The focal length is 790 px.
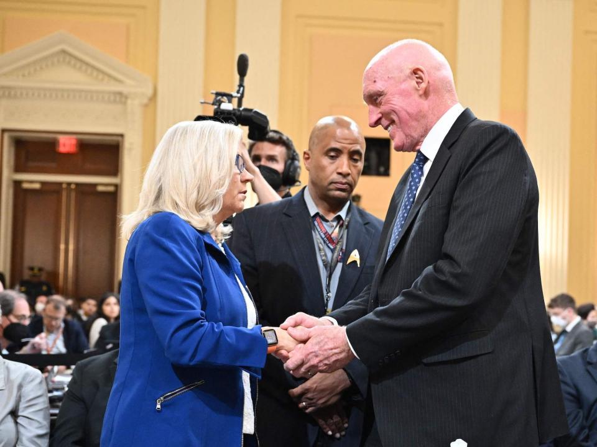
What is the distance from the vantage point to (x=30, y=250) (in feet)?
40.4

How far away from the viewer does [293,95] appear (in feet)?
38.3

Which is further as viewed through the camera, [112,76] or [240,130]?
[112,76]

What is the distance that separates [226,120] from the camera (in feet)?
12.0

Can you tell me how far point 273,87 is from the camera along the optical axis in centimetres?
1155

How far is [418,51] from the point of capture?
2480mm

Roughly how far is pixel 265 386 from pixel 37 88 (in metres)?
9.36

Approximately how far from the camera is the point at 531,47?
39.0ft

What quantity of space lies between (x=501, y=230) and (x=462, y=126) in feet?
1.29

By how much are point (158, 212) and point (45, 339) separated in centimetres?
484

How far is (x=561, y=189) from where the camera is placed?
11875 mm

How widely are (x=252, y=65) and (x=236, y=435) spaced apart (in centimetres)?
976

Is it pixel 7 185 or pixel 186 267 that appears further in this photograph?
pixel 7 185

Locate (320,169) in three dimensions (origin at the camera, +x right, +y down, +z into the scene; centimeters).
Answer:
(9, -23, 335)

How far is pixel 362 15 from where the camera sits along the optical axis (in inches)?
464

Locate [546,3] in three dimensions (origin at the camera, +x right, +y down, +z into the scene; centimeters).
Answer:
(377, -335, 1196)

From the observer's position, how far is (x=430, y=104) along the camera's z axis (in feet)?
8.07

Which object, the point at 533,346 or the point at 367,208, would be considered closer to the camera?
the point at 533,346

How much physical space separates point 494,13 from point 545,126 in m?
1.88

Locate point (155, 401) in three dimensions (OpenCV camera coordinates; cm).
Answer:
(-39, 48, 213)

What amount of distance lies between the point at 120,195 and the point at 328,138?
8.97m
